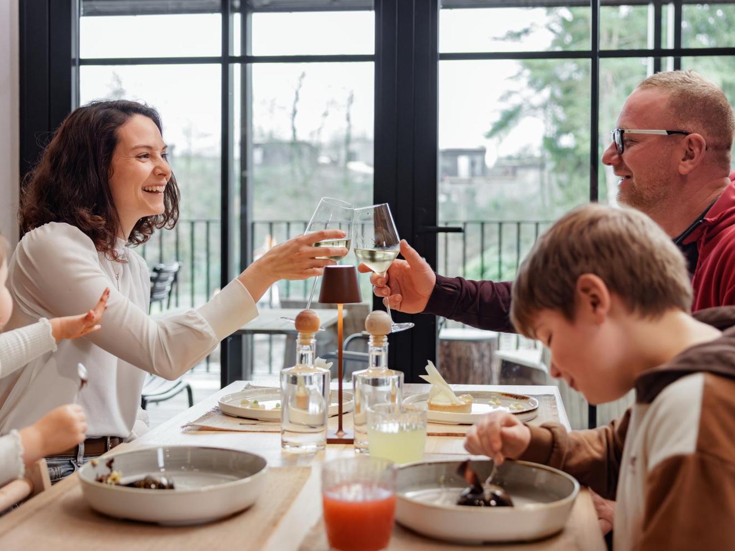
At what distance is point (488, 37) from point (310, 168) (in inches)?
31.6

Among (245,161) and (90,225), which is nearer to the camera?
(90,225)

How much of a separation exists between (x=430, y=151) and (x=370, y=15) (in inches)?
21.2

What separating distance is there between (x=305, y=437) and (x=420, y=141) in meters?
1.64

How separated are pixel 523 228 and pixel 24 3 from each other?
2029 millimetres

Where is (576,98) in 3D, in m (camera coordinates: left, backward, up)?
(-0.73, -2.82, 0.62)

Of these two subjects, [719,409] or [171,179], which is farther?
[171,179]

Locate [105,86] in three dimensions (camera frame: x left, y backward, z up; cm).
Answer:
(100, -302, 72)

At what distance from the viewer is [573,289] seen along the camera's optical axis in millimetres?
1003

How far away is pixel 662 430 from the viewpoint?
88 centimetres

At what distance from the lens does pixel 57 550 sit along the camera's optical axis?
930mm

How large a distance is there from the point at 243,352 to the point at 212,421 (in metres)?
1.40

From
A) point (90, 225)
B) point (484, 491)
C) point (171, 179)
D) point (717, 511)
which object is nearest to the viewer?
point (717, 511)

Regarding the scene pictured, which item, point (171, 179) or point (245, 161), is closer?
point (171, 179)

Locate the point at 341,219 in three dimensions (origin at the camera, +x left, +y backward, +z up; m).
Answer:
(0.05, -1.59, 0.11)

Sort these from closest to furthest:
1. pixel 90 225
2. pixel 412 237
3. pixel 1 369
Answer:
pixel 1 369, pixel 90 225, pixel 412 237

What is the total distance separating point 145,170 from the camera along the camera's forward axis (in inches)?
81.9

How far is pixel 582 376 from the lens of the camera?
3.43 ft

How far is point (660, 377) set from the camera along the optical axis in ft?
3.08

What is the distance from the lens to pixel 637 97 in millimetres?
2181

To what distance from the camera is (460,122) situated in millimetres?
2879

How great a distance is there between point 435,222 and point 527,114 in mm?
509

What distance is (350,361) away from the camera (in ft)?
9.96
